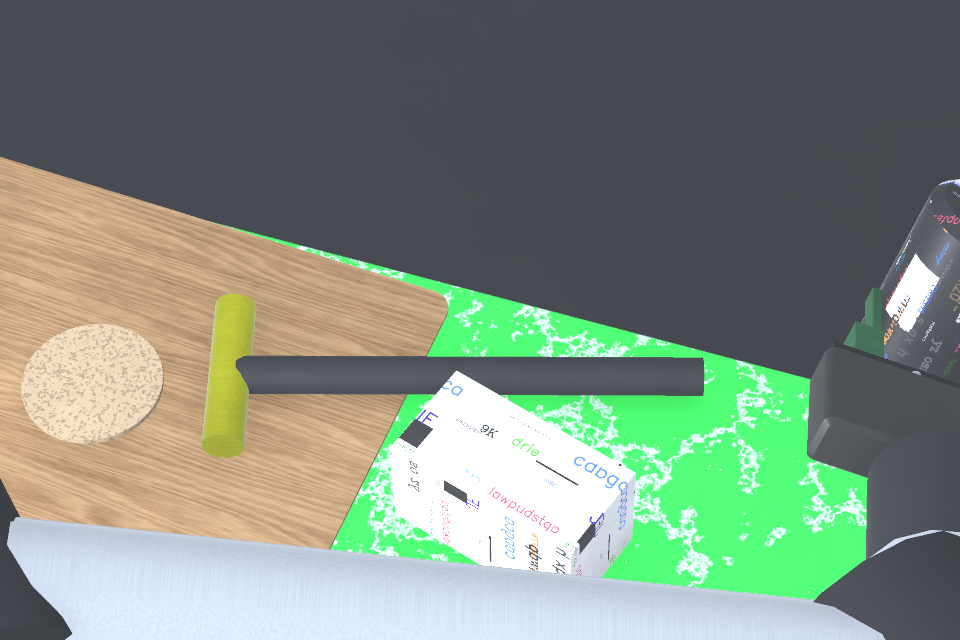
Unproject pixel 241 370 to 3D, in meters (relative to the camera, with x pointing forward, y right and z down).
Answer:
(1.586, -0.152, 0.032)

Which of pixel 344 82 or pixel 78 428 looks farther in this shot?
pixel 344 82

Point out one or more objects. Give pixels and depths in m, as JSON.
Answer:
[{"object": "hammer", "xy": [407, 375], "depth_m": 1.583}]

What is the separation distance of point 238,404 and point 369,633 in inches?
22.20

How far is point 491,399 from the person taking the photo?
4.956 feet

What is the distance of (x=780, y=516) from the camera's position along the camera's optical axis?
1.547 meters

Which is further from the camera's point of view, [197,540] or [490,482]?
[490,482]

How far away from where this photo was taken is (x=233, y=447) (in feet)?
5.140

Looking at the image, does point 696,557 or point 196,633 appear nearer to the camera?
point 196,633

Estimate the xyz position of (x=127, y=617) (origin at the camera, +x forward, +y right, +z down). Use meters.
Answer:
(1.012, -0.143, 0.121)

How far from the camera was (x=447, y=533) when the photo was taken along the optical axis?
1.526m

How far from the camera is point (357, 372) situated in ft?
5.198

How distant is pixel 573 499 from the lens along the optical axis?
1467 millimetres

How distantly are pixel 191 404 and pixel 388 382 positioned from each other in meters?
0.129

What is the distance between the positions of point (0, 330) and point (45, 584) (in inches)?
25.67

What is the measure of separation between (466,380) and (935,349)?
0.337 metres

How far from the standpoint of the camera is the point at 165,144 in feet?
7.352

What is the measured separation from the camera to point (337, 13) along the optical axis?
79.47 inches
